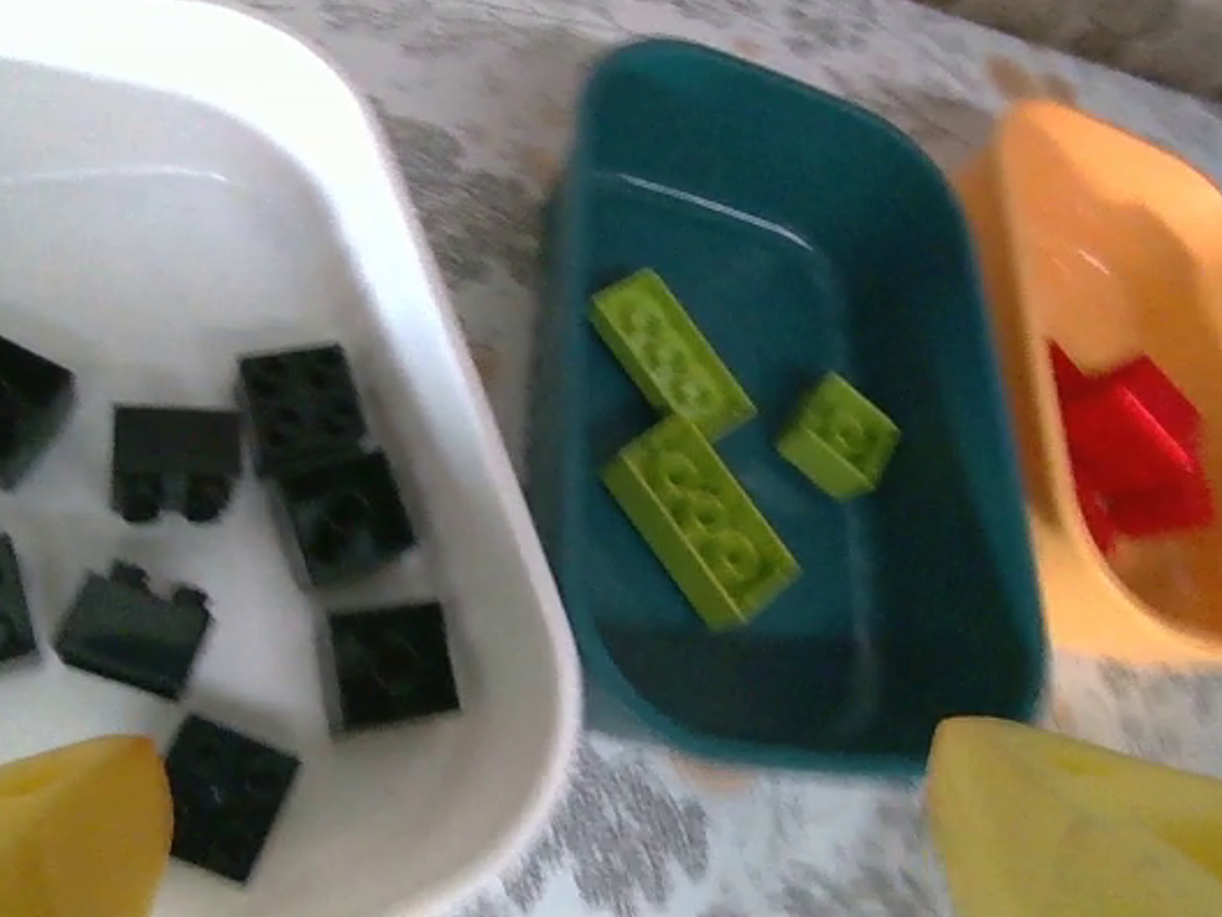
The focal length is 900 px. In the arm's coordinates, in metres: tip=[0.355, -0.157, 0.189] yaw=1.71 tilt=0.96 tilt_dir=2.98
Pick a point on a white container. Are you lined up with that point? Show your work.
White container: at (475, 489)
Spot straight below the gripper: (293, 837)
Gap right in the picture ~ 0.031 m
Gap up in the picture ~ 0.082 m
Picture right, in the arm's axes = (cos(yaw), sin(yaw)) = (cos(1.71), sin(1.71)) = (-0.139, 0.990)
Picture up, in the arm's axes = (-sin(yaw), cos(yaw)) = (-0.990, -0.139)
Move = gap right * picture right + gap up * picture up = 0.031 * (-0.139, 0.990) + 0.082 * (-0.990, -0.139) = (-0.085, 0.019) m
New position = tip + move = (0.355, -0.157) + (-0.085, 0.019) = (0.270, -0.138) m
Length of the move = sqrt((-0.085)**2 + 0.019**2) = 0.087 m
Lined up (within 0.02 m)? 0.087 >= 0.02, so no
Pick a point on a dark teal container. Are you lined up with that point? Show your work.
Dark teal container: at (799, 675)
Spot straight below the gripper: (293, 837)
Gap right in the picture ~ 0.167 m
Gap up in the picture ~ 0.052 m
Picture right, in the arm's axes = (cos(yaw), sin(yaw)) = (cos(1.71), sin(1.71)) = (-0.139, 0.990)
Picture up, in the arm's axes = (-sin(yaw), cos(yaw)) = (-0.990, -0.139)
Move = gap right * picture right + gap up * picture up = 0.167 * (-0.139, 0.990) + 0.052 * (-0.990, -0.139) = (-0.075, 0.158) m
New position = tip + move = (0.355, -0.157) + (-0.075, 0.158) = (0.280, 0.001) m
Length of the move = sqrt((-0.075)**2 + 0.158**2) = 0.175 m
Lined up (within 0.02 m)? 0.175 >= 0.02, so no
